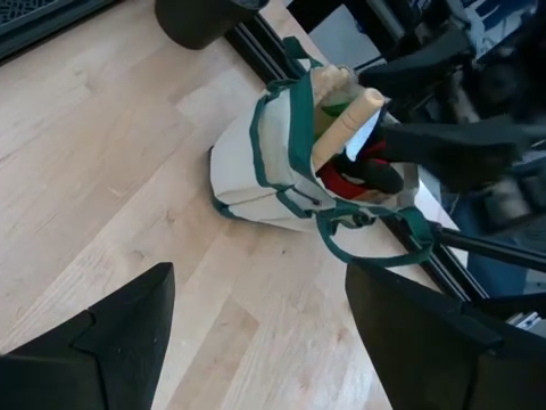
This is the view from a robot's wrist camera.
Operator: If the wooden handle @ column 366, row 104 slid straight toward the gripper, which way would it move across this image, right or left?
a) right b) left
Robot: b
Operator: Which way should a virtual pan shift the view, left or right, so that the wooden handle drifts toward the centre?
a) right b) left
Robot: a
